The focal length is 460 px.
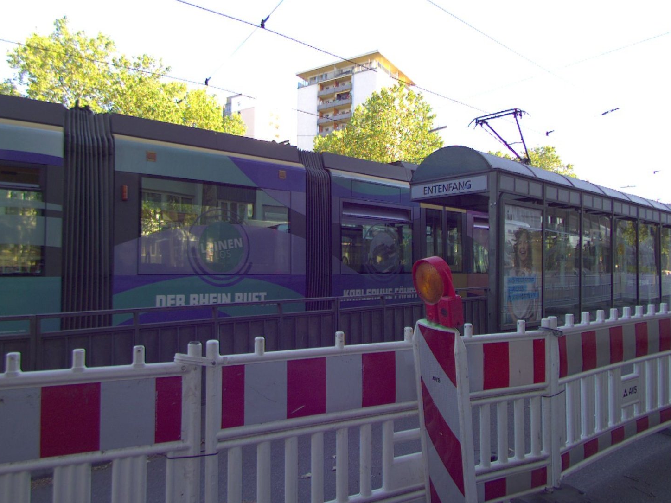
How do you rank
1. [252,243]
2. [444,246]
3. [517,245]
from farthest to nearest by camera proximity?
[444,246], [517,245], [252,243]

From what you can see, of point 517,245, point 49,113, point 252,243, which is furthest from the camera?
point 517,245

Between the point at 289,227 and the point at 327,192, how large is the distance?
948 mm

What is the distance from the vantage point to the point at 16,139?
493 centimetres

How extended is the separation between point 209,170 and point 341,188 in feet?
7.96

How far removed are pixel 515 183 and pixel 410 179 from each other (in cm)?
166

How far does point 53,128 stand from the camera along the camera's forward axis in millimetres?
5347

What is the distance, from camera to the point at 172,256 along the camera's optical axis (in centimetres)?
598

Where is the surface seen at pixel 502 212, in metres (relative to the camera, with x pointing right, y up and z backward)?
(2.49, 0.56, -7.03)

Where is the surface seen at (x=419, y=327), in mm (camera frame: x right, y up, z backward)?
(1042, -915, -5817)

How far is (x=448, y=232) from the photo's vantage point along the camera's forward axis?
9843mm

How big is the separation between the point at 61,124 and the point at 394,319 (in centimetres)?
471

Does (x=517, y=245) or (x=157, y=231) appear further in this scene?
(x=517, y=245)

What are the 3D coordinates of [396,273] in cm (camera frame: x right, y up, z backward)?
(113, -40, -868)

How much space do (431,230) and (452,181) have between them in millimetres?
2104

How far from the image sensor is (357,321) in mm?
5144

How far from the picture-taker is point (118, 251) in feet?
18.2

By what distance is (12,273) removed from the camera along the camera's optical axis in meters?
4.86

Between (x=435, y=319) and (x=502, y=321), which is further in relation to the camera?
(x=502, y=321)

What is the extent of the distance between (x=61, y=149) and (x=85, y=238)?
1.08 meters

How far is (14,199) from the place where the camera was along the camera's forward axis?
4.90 meters

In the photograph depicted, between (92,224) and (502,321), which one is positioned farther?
(502,321)

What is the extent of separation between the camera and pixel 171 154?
596cm
